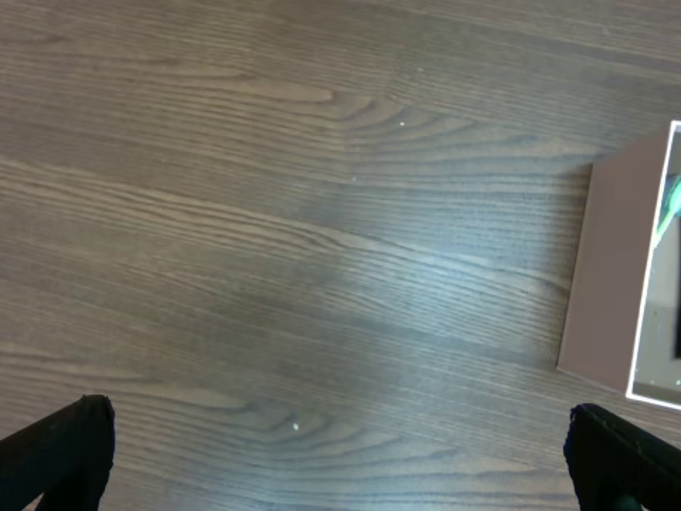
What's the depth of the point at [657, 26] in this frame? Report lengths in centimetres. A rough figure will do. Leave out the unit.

41

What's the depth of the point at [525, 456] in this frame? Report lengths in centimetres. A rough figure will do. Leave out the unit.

39

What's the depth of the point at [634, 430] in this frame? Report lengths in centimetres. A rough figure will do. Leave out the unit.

8

